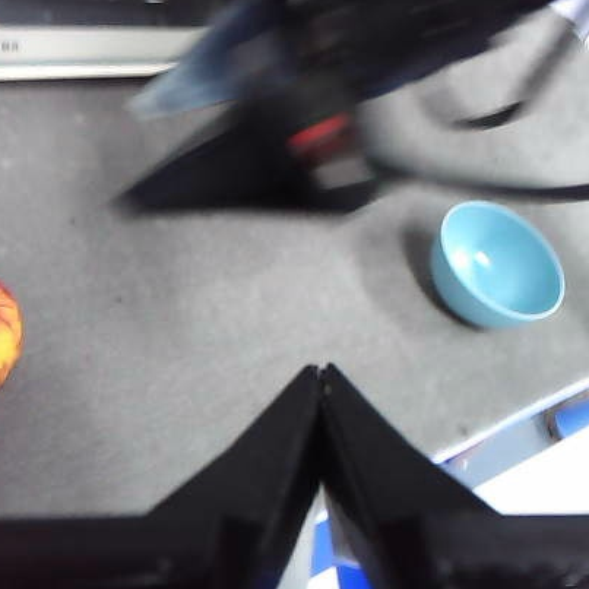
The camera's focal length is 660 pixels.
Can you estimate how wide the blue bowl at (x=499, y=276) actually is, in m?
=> 0.116 meters, roughly.
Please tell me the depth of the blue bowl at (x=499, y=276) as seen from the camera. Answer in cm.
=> That's 61.2 centimeters.
